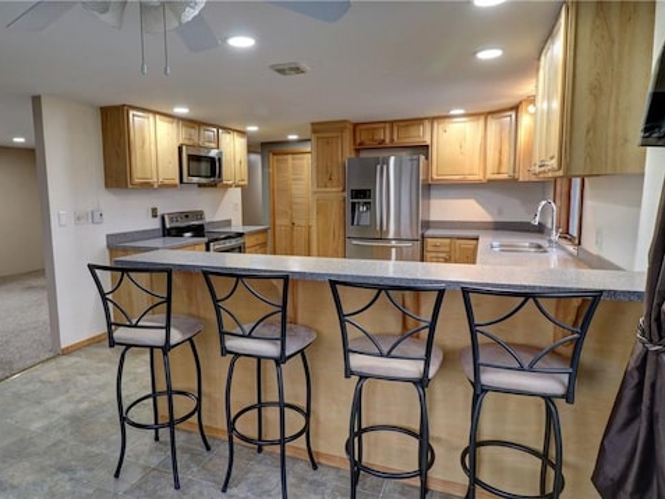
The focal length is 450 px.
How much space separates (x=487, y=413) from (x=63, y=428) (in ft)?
7.70

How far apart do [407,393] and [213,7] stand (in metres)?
1.94

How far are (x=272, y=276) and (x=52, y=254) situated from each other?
9.19 ft

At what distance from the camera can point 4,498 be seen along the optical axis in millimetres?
1960

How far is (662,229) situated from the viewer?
135 centimetres

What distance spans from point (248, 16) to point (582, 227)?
2.70 meters

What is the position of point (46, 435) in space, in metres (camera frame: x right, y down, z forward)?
(-1.64, 1.06, 2.47)

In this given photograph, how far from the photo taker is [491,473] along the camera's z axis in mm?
2013

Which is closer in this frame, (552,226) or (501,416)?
(501,416)

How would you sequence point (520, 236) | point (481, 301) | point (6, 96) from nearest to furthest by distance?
point (481, 301), point (6, 96), point (520, 236)

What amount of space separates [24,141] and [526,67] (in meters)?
6.72

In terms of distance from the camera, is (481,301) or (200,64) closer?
(481,301)

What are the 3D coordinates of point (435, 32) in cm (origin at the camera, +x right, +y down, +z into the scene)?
(53, -113, 237)

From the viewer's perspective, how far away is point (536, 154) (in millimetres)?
2824

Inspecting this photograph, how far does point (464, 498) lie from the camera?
2020 millimetres

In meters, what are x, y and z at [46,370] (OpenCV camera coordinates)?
(-2.24, 0.95, 3.39)

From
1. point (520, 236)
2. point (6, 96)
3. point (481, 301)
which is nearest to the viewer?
point (481, 301)

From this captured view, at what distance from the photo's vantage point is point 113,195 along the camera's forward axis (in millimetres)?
4239

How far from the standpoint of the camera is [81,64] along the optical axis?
8.87ft

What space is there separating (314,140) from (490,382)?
165 inches

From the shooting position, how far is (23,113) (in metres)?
4.24

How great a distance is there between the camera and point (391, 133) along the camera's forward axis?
5231 millimetres

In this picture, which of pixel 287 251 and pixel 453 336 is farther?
pixel 287 251
